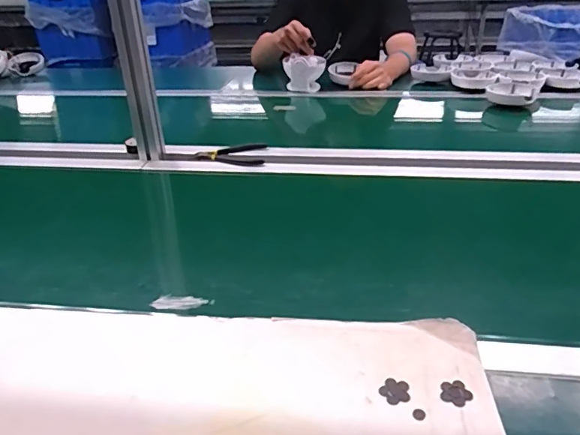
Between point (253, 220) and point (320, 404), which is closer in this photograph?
point (320, 404)

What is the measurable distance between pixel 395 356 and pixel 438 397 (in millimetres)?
56

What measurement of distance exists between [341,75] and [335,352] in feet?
3.589

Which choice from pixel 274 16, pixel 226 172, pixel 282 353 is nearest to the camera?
pixel 282 353

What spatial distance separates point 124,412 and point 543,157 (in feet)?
2.713

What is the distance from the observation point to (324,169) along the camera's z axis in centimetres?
91.0

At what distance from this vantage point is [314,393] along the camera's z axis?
42.6 centimetres

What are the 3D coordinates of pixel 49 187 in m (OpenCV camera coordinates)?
(-0.522, -0.066, 1.052)

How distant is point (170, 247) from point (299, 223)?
0.276 meters

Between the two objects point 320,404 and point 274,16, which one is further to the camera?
point 274,16

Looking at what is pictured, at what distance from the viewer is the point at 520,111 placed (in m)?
1.239

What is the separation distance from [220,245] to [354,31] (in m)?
1.185

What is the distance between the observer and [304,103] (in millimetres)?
1394

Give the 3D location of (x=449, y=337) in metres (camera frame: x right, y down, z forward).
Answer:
(0.157, 0.118, 0.479)

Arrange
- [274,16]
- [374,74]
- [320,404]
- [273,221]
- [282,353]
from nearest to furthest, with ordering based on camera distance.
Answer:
[320,404], [282,353], [273,221], [374,74], [274,16]

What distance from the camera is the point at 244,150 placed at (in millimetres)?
943

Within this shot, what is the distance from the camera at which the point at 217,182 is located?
3.088ft

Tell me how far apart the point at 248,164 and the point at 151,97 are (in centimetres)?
22.8

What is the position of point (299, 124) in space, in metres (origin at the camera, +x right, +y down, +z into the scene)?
(0.027, -0.275, 1.441)

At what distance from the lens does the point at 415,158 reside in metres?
0.903

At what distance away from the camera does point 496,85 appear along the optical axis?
4.182 feet

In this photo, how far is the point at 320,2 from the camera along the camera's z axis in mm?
1692

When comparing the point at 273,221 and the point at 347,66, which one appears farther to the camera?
the point at 347,66
